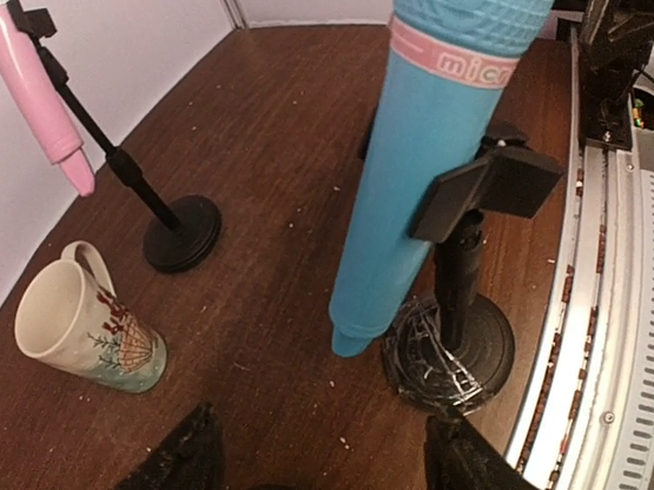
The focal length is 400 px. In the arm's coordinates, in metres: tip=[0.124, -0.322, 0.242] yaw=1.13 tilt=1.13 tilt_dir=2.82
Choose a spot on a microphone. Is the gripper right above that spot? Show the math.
Microphone: at (46, 121)
Going straight down, the gripper lands at: (399, 467)
Error right in the picture ≈ -0.206 m
Error up in the picture ≈ 0.189 m
Picture right, in the arm's axes = (cos(yaw), sin(yaw)) = (cos(1.13), sin(1.13)) = (0.427, 0.904)
Picture up, in the arm's axes = (-sin(yaw), cos(yaw)) = (-0.904, 0.427)
Move = error right × picture right + error up × picture up = -0.206 × (0.427, 0.904) + 0.189 × (-0.904, 0.427) = (-0.259, -0.106) m
Target = tip + move = (0.124, -0.322) + (-0.259, -0.106) = (-0.135, -0.428) m
Distance to move = √((-0.259)² + (-0.106)²) = 0.280 m
Lined up (within 0.02 m)? 0.280 ≥ 0.02, so no
